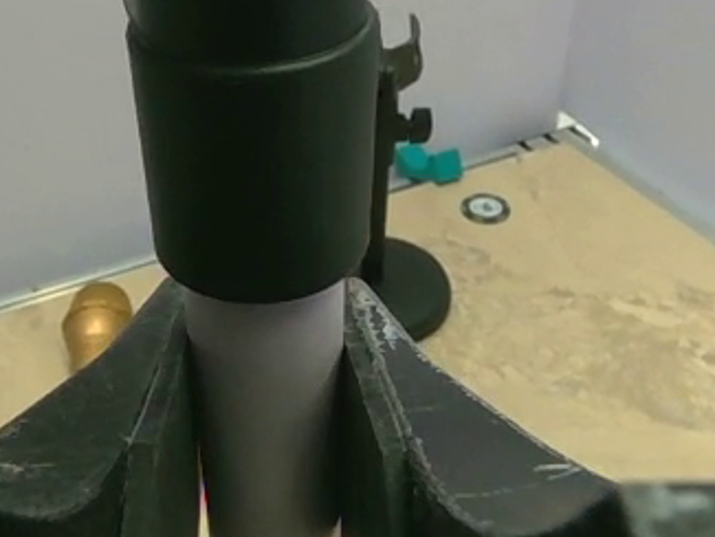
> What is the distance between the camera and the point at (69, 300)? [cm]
Approx. 70.2 centimetres
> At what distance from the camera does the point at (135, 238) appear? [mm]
Approx. 782 millimetres
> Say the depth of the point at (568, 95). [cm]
Approx. 93.3 centimetres
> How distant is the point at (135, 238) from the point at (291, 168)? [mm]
Approx. 715 millimetres
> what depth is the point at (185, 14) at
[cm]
Approx. 8.1 centimetres
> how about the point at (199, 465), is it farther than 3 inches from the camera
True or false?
True
